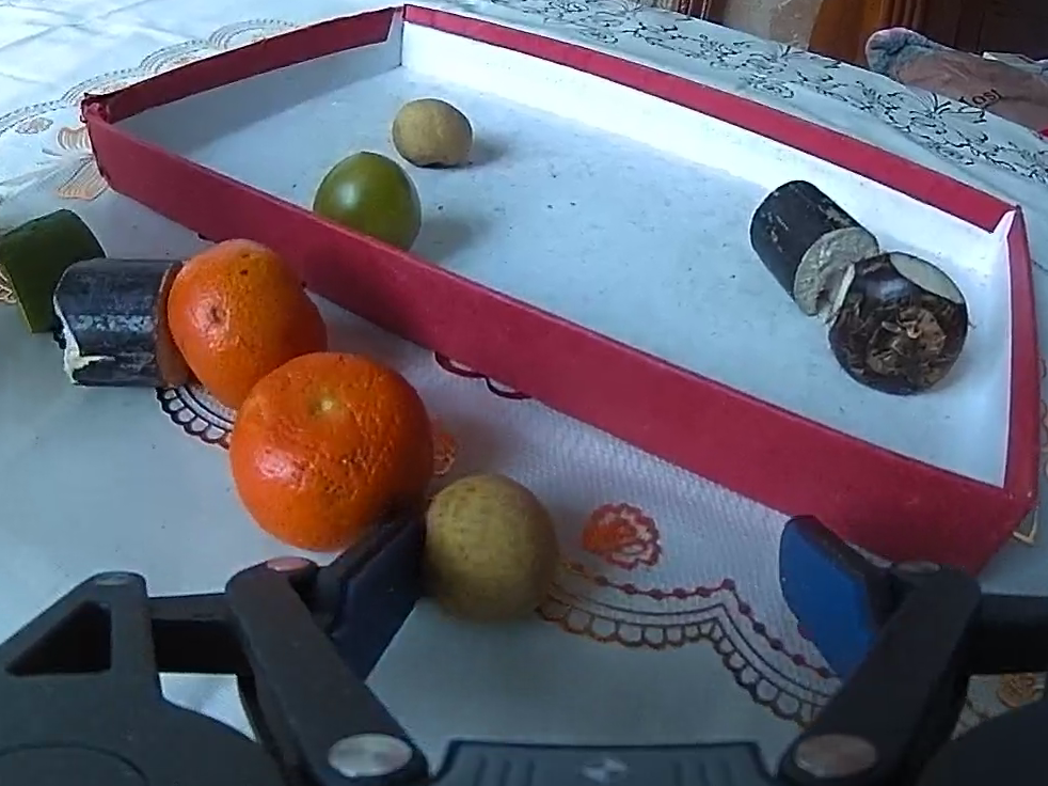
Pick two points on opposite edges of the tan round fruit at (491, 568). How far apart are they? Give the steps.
True span: about 2.8 cm
Edges: (491, 474), (491, 619)
Apparent span = 619 - 474 = 145 px
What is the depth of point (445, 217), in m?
0.281
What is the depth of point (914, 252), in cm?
32.2
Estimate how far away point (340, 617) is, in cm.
9.4
